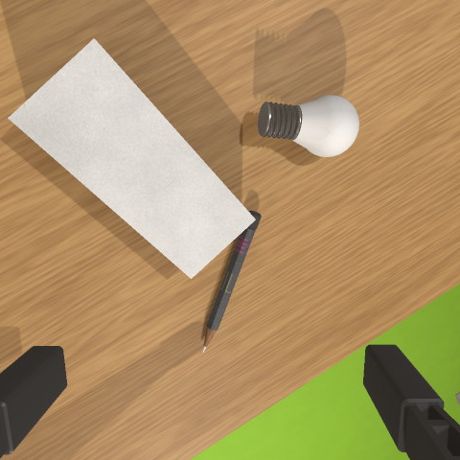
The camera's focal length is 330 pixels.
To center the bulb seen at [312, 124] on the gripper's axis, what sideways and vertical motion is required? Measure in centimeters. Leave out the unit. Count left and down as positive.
(-4.1, -8.0)
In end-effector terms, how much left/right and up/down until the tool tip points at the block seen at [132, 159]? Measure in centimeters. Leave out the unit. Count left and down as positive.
(+3.9, -6.3)
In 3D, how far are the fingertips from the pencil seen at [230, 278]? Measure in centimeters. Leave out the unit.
9.4
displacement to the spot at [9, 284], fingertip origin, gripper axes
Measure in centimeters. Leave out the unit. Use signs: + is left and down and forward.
(+11.1, -0.2, +6.8)
